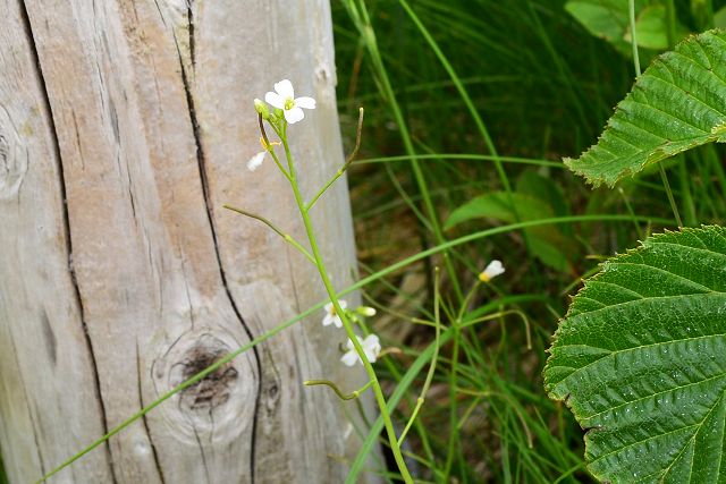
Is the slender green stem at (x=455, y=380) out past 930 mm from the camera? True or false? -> false
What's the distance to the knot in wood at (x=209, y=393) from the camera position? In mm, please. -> 355 mm
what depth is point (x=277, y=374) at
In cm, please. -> 37 cm
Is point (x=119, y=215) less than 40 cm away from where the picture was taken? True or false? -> true
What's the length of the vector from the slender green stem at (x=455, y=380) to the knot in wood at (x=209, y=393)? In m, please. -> 0.06 m
